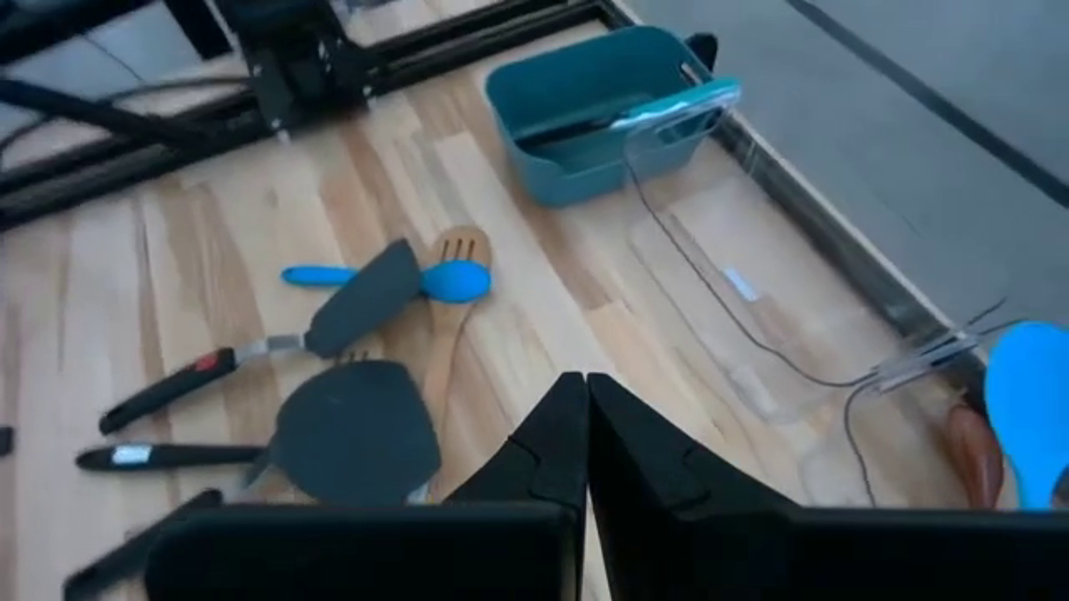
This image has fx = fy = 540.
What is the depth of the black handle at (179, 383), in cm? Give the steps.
Real size ~ 12.2 cm
Edge pixels: (98, 427), (234, 354)
Size in pixels = sqrt((234 - 98)**2 + (427 - 354)**2) = 154 px
Depth = focal length * real size / size in pixels = 540 * 12.2 / 154 = 42.8 cm
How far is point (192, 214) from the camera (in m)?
0.569
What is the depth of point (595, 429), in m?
0.085
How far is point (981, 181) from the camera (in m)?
1.612
